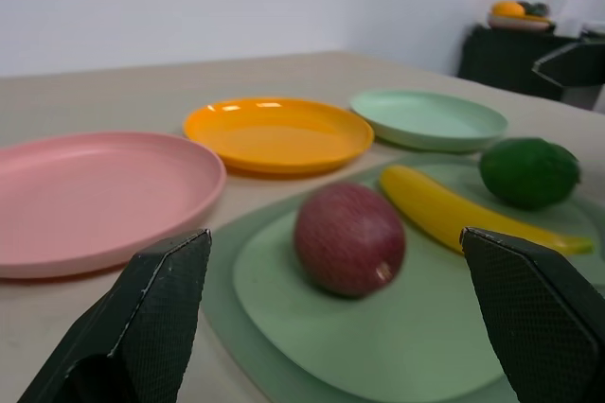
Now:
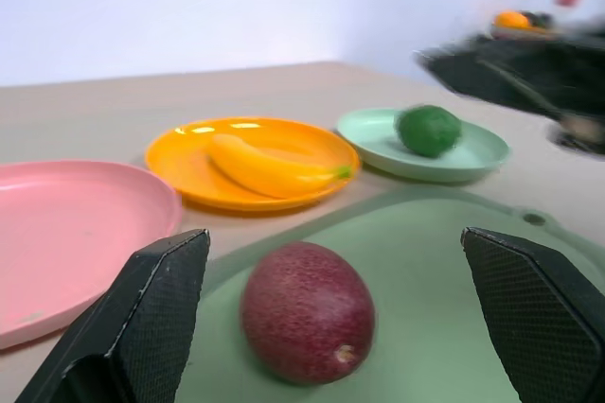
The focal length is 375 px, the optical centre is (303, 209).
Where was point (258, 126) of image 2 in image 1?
[280, 105]
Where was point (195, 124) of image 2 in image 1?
[224, 103]
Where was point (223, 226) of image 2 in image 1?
[260, 188]
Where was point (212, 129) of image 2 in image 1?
[239, 107]
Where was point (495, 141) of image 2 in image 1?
[495, 117]
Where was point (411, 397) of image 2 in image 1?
[433, 307]
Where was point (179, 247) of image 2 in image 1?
on the gripper
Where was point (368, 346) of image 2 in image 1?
[400, 266]
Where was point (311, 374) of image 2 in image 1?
[357, 284]
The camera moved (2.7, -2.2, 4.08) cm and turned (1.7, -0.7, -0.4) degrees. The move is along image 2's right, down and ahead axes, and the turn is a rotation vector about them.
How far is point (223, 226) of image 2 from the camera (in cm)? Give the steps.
In image 1: (260, 188)
Lens distortion: small
Corrected for the turn = (260, 188) rotated by (-1.7, 0.7, 0.4) degrees = (265, 199)
Parallax in x = 265 - 223 = 42 px
Pixels from centre = 265 - 303 = -38 px
Depth = (focal length * move right - pixels from centre * move ahead) / parallax = (375 * 2.7 - (-38) * 4.08) / 42 = (1012.5 - (-155.04)) / 42 = 1167.54 / 42 = 27.8 cm
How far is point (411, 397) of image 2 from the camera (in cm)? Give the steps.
In image 1: (433, 307)
Lens distortion: small
Corrected for the turn = (433, 307) rotated by (-1.7, 0.7, 0.4) degrees = (439, 320)
Parallax in y = 320 - 397 = -77 px
Pixels from centre = 320 - 209 = 111 px
Depth = (focal length * move down - pixels from centre * move ahead) / parallax = (375 * (-2.2) - 111 * 4.08) / (-77) = (-825 - 452.88) / (-77) = -1277.88 / (-77) = 16.6 cm
